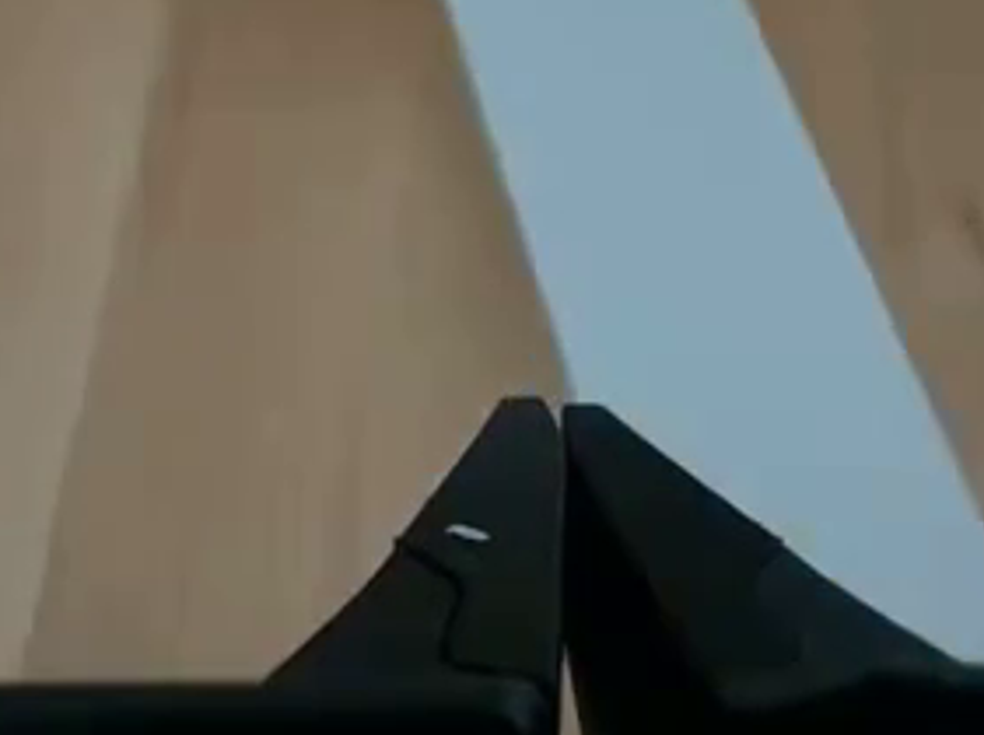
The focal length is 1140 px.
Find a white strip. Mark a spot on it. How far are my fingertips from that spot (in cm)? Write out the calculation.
Where the fingertips would meet: pixel (547, 455), depth ≈ 10.9 cm
White strip: pixel (709, 288), depth ≈ 19.1 cm
Forward = object depth - fingertip depth = 19.1 - 10.9 = 8.2 cm
Right of the fingertips ≈ 3.5 cm
Down from the fingertips ≈ -1.4 cm
Total distance = sqrt(forward^2 + right^2 + down^2) = sqrt(8.2^2 + 3.5^2 + (-1.4)^2) = 9.0 cm
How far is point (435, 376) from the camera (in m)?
0.19
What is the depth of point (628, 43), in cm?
21.0
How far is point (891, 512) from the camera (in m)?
0.17
